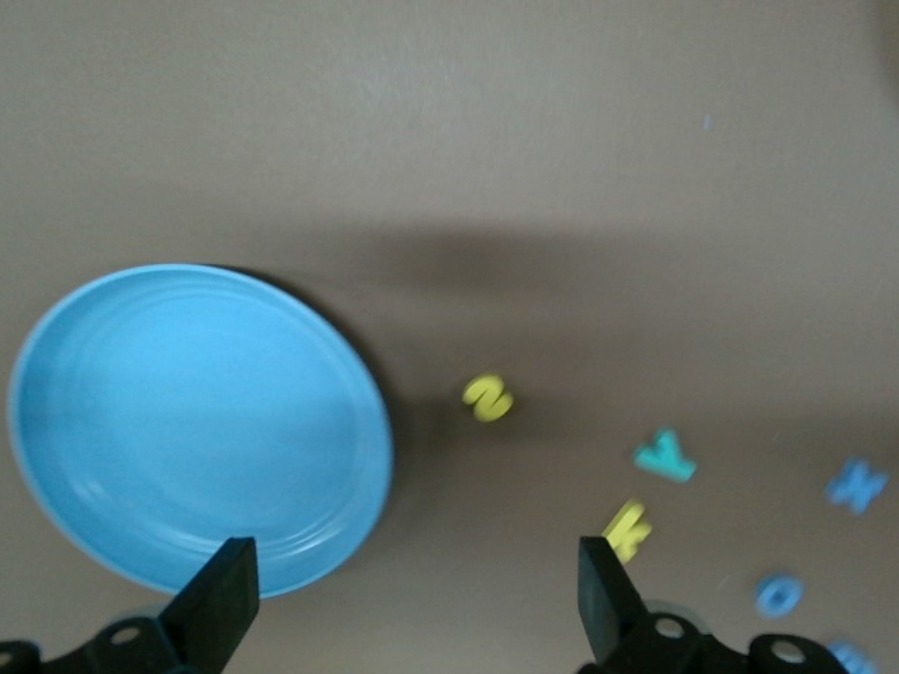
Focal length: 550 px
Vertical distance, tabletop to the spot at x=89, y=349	15 millimetres
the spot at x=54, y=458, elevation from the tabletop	19 millimetres
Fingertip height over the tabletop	144 millimetres
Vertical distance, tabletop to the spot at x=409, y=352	0 millimetres
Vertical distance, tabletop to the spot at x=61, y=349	19 millimetres
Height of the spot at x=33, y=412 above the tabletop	21 millimetres
